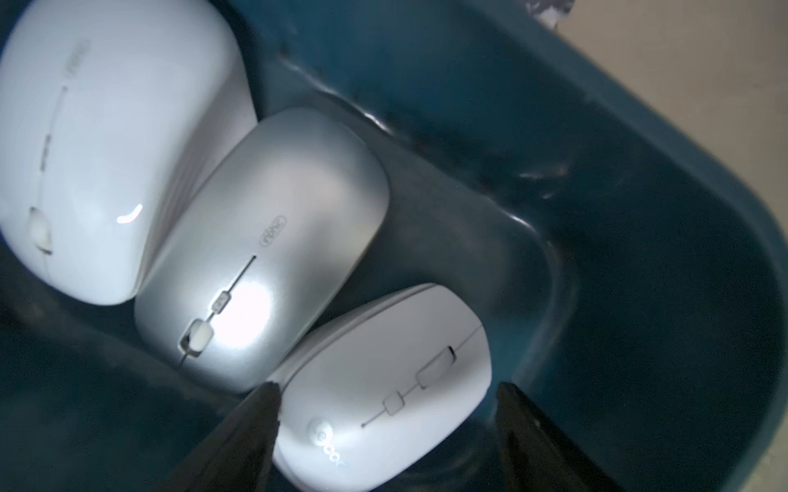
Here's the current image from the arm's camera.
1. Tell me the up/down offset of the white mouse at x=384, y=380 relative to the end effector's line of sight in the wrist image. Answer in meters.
up: 0.004 m
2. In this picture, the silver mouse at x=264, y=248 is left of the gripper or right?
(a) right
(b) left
b
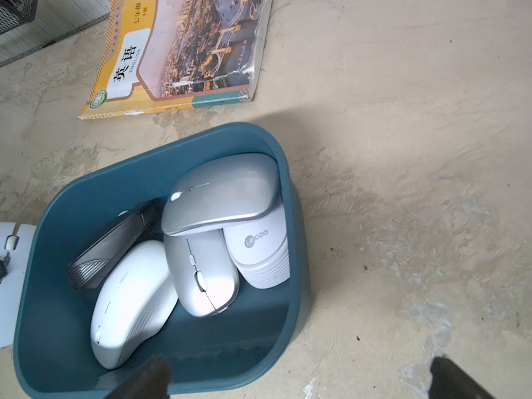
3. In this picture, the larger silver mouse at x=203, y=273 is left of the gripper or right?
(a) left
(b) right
a
